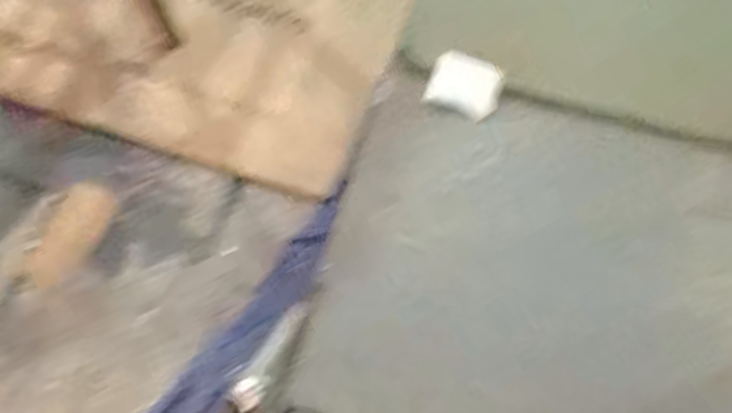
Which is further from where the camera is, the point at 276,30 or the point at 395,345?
the point at 276,30

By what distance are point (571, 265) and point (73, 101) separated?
105.6 cm

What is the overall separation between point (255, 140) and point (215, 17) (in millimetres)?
324

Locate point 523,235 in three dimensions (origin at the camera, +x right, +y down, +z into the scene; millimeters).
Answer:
(237, 44, 1124)

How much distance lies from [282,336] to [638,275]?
1.690 feet

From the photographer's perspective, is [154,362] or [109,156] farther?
[109,156]

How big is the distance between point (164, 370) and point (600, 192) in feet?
2.581

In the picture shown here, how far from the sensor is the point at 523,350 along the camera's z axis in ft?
3.410

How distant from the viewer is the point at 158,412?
1246mm

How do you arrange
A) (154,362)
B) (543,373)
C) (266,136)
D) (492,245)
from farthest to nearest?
1. (266,136)
2. (154,362)
3. (492,245)
4. (543,373)

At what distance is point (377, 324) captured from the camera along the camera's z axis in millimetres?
1081

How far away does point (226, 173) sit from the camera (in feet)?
4.820

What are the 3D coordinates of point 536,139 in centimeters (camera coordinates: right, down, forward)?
(27.1, -10.7, 119.0)

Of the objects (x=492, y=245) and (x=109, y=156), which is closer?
(x=492, y=245)

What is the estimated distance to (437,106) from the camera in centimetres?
120.9

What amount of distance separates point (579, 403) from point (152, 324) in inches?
29.67

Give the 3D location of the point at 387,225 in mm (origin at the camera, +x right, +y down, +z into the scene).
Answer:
(33, 29, 1140)

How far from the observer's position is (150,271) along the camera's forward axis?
1.398 meters

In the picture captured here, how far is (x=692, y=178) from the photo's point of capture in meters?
1.125

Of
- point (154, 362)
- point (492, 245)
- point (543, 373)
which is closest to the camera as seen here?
point (543, 373)

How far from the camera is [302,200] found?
1.414m

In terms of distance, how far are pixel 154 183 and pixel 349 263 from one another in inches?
21.77

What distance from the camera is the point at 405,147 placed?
3.913 ft
